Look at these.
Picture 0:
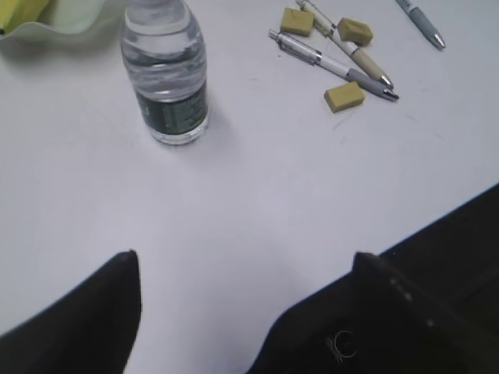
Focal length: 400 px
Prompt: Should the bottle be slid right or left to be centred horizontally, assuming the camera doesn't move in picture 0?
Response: right

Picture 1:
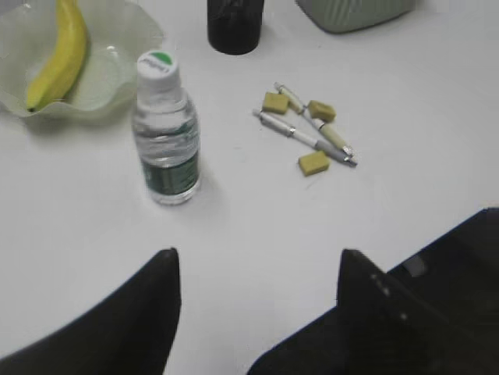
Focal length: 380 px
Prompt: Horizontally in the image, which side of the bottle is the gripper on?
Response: right

